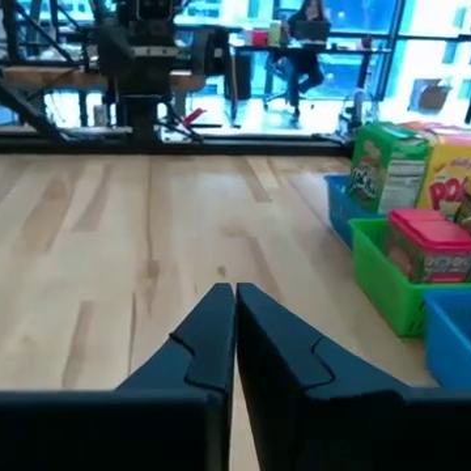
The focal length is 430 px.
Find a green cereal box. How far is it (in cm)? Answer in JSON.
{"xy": [391, 148], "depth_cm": 39.8}
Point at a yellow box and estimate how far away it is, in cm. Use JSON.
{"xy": [467, 149], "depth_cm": 40.3}
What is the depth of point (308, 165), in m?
0.717
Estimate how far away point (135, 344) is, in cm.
32.1
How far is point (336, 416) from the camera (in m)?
0.047
